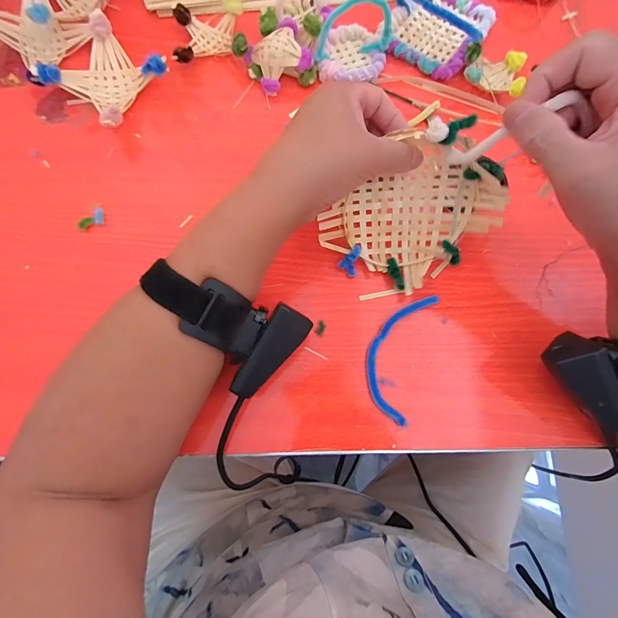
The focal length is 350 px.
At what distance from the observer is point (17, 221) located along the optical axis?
30.3cm

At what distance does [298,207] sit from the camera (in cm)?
21.0

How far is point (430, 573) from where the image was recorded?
0.22 metres

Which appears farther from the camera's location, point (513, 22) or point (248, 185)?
point (513, 22)

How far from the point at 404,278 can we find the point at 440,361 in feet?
0.24

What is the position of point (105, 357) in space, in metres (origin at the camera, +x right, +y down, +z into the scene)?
(-0.109, 0.026, 0.185)

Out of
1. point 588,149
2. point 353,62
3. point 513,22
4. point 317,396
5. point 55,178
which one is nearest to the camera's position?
point 588,149

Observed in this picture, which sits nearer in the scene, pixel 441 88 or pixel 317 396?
pixel 317 396

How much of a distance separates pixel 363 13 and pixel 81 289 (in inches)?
15.15

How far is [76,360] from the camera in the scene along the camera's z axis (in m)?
0.18

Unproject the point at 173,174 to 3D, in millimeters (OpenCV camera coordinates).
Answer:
(-123, -122, 313)

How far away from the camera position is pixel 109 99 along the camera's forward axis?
1.086ft

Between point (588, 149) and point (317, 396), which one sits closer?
point (588, 149)

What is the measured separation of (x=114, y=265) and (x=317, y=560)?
0.27m

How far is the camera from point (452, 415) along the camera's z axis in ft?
0.90

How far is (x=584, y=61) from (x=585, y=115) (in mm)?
35

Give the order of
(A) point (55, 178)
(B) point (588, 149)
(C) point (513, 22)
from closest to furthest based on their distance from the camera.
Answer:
(B) point (588, 149) < (A) point (55, 178) < (C) point (513, 22)

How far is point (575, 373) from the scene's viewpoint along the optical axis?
230 mm

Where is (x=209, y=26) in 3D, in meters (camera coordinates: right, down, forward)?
(-0.100, -0.284, 0.348)

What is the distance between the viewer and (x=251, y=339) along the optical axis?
0.23 m

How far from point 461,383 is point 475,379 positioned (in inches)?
0.46

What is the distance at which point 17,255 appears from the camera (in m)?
0.29

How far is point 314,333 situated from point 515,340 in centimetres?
16.7
